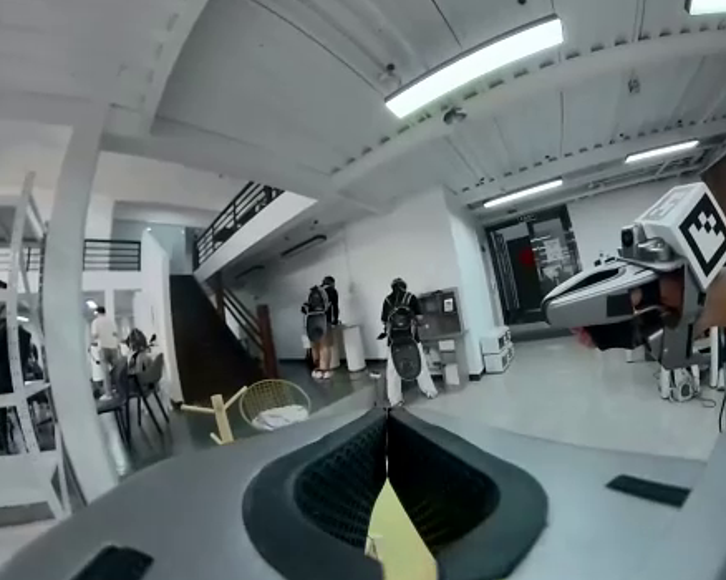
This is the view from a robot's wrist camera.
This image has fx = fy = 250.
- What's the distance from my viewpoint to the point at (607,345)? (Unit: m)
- roughly 0.20 meters
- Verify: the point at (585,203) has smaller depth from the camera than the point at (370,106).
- no
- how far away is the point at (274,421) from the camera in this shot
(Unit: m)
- roughly 1.65 meters
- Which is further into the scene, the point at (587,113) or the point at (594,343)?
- the point at (587,113)
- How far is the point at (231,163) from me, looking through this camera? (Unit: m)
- roughly 1.94 meters
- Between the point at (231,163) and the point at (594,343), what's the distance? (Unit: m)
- roughly 2.53 meters
